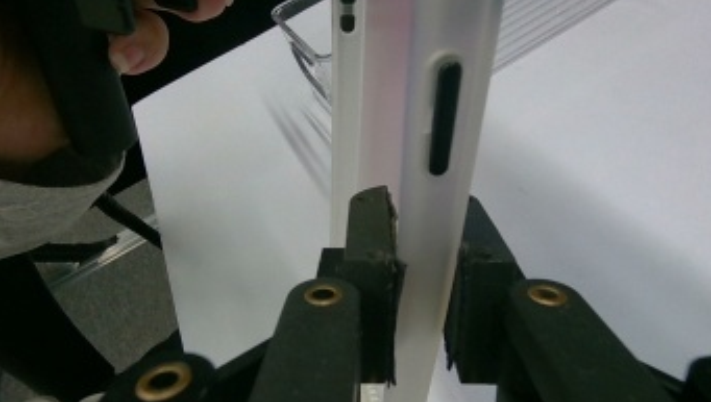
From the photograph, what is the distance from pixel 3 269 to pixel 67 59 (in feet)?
1.019

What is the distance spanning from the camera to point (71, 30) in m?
0.151

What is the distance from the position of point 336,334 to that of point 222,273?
0.740ft

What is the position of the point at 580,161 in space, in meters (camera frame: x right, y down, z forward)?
(0.121, -0.021, 0.238)

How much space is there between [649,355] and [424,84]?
0.169 m

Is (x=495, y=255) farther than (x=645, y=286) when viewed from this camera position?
No

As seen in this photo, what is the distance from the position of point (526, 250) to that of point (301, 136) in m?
0.187

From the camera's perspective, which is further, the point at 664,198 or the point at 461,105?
the point at 664,198

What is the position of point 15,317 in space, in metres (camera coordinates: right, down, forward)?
(-0.291, 0.100, 0.397)

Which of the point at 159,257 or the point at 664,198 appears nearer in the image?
the point at 664,198

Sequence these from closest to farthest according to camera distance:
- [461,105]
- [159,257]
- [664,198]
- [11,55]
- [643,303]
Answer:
1. [461,105]
2. [11,55]
3. [643,303]
4. [664,198]
5. [159,257]

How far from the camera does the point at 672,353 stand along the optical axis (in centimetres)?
16.7

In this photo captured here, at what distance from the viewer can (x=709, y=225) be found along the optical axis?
0.192 meters

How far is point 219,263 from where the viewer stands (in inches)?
11.06

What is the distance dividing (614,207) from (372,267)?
18.4cm

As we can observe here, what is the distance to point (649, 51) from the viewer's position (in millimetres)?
273

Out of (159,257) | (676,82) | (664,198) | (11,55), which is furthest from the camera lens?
(159,257)

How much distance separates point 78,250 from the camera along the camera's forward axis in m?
1.433

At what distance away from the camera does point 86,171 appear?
0.615 ft

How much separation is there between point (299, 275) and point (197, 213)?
108mm

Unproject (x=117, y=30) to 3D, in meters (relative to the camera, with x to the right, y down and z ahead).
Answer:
(-0.070, -0.050, 0.135)

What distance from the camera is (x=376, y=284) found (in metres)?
0.077

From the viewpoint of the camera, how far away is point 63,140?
18.2 cm
